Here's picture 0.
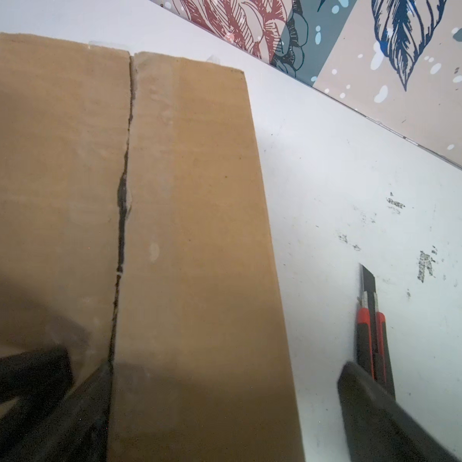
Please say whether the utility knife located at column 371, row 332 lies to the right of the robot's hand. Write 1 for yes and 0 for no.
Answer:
1
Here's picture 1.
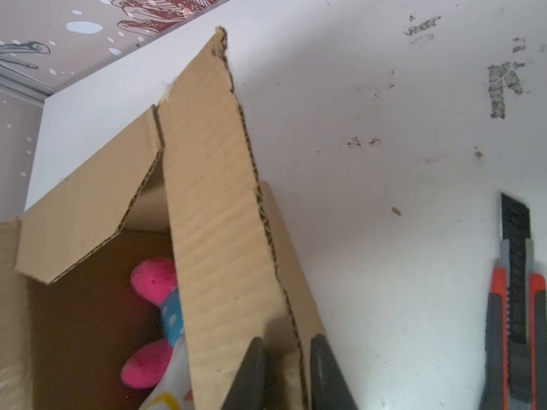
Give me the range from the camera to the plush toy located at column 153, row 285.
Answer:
The depth is 23.9 cm.
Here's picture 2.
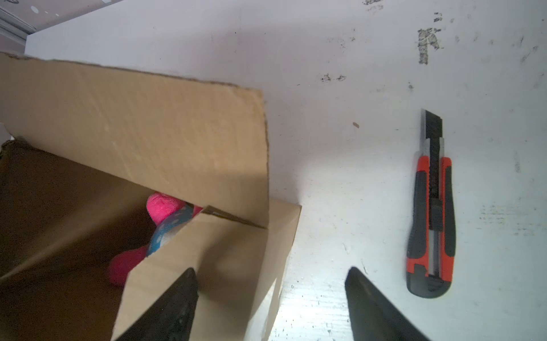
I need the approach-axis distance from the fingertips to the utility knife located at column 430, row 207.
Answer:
About 10.3 cm, forward only.
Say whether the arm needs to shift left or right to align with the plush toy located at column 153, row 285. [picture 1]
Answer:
Pretty sure it's left.
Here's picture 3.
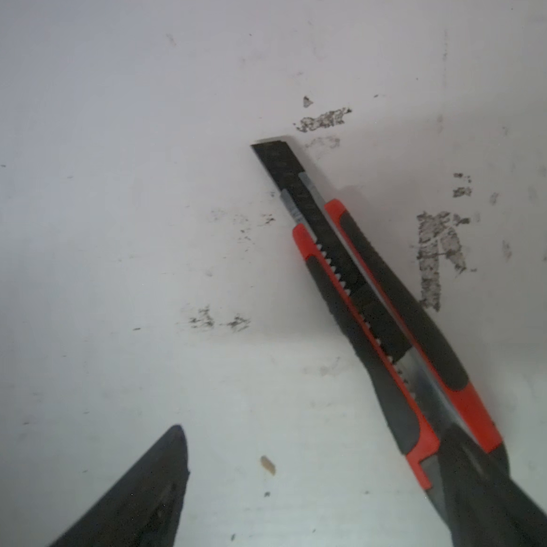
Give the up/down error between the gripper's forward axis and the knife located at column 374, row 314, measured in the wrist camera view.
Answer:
That's 0.2 cm up, gripper frame.
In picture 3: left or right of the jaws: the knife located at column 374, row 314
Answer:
Pretty sure it's right.
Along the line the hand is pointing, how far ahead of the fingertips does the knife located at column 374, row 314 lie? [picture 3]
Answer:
5.6 cm from the fingertips.
